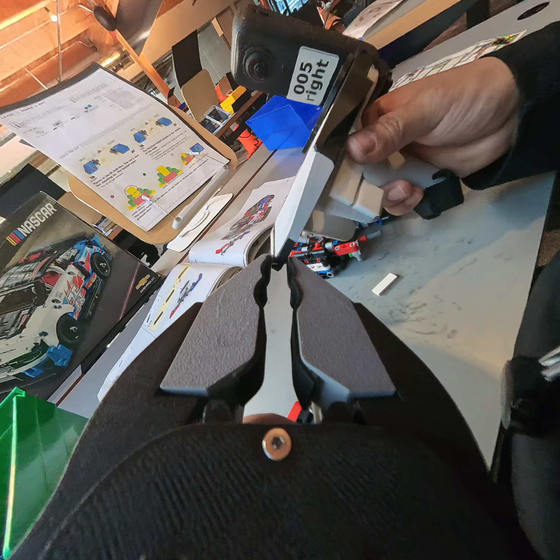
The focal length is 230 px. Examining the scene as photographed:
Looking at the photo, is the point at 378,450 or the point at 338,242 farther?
the point at 338,242

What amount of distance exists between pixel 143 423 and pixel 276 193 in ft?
1.619

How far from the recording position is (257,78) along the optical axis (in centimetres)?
18.5

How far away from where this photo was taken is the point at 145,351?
7.5 cm

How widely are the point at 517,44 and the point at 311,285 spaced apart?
19.9 centimetres

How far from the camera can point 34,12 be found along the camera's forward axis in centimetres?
400.1

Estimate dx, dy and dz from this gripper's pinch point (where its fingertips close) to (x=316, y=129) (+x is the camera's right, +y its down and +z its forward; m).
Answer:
(0.027, -0.096, 0.021)

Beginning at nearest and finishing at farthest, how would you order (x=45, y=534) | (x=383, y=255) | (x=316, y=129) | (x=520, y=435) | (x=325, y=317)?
(x=45, y=534) → (x=325, y=317) → (x=520, y=435) → (x=316, y=129) → (x=383, y=255)

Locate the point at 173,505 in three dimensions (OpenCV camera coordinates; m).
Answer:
(-0.019, 0.040, 0.042)

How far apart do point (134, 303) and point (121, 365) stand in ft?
0.698

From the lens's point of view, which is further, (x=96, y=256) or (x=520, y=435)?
(x=96, y=256)

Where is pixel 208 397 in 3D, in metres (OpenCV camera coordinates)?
(-0.019, 0.031, 0.063)

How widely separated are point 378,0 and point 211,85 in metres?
1.696

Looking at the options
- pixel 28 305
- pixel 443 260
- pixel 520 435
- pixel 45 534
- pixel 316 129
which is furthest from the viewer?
pixel 28 305

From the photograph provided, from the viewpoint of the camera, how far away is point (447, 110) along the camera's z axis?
0.144 m

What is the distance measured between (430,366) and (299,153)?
1.846ft

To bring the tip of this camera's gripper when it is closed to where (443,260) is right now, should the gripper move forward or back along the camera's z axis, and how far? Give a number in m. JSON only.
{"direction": "forward", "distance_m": 0.049}

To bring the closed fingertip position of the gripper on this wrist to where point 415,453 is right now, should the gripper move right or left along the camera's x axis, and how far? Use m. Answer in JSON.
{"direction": "right", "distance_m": 0.029}

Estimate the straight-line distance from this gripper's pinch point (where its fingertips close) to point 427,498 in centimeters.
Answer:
12.5

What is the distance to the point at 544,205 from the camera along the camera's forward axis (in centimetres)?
18.2

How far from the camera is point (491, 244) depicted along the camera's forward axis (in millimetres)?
187

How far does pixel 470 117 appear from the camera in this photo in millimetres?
145

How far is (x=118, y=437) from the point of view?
0.178 ft

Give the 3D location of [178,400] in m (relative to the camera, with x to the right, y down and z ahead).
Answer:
(-0.027, 0.032, 0.062)

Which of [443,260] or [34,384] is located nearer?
[443,260]

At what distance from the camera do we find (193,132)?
0.604 metres

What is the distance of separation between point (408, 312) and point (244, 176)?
2.224 feet
